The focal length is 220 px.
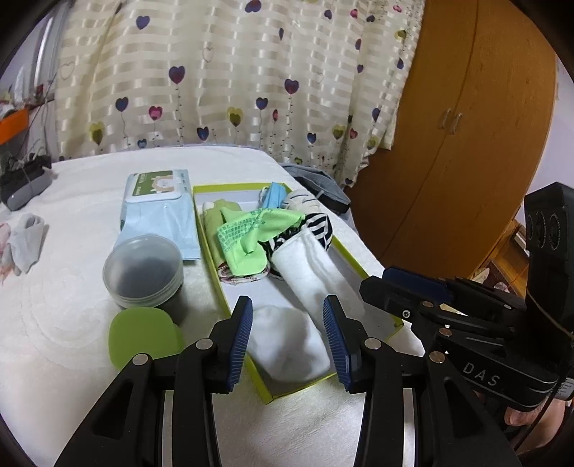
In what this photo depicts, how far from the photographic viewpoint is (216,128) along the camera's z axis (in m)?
0.64

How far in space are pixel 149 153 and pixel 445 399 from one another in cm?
58.8

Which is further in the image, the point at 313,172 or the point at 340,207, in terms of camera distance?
the point at 313,172

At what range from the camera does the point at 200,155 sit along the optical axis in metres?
0.46

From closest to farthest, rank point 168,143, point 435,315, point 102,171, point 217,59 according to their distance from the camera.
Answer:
point 435,315 → point 102,171 → point 217,59 → point 168,143

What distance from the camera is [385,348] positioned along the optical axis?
0.07 m

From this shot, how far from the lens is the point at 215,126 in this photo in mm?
633

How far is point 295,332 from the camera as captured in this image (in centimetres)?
14.5

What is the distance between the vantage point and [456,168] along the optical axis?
629mm

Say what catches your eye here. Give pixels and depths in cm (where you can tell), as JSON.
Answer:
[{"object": "white sock", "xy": [287, 341], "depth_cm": 14.2}, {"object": "wooden wardrobe", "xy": [466, 143]}, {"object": "green cloth", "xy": [250, 230], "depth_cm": 20.6}, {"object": "green lid", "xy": [143, 338], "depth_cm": 10.3}, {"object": "lidded clear jar", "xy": [143, 272]}, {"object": "grey sock", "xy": [25, 244]}]

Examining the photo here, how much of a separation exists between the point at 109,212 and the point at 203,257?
180mm

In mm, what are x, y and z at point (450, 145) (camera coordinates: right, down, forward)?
(644, -385, 625)

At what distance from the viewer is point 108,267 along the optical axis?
0.13 m

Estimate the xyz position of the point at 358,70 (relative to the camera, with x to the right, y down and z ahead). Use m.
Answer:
(0.307, -0.739, 0.692)

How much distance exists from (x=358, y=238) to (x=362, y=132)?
72.1 centimetres

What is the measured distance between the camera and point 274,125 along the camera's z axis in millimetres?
769

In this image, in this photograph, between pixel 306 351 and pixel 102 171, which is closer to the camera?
pixel 306 351

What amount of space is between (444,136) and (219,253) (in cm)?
92.6
